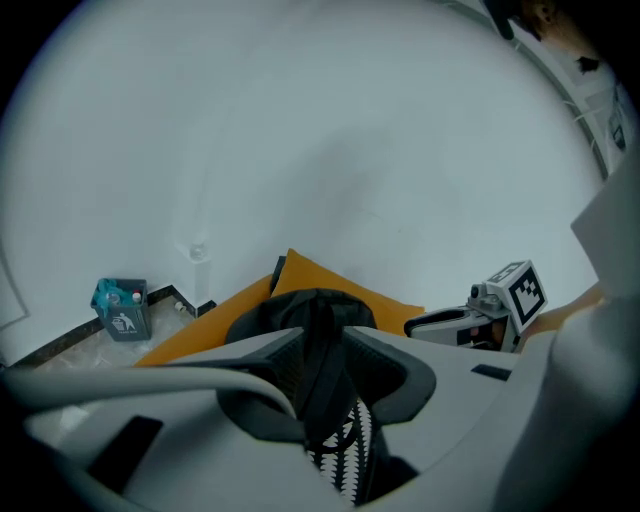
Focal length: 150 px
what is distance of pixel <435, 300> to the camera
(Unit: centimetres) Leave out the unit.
52.2
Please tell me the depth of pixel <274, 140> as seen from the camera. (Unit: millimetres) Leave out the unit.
534
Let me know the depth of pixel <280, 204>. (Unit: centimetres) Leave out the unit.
58.6
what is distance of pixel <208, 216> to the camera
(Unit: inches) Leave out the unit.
26.4
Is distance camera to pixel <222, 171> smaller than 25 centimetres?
no
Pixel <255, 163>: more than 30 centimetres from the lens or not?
yes
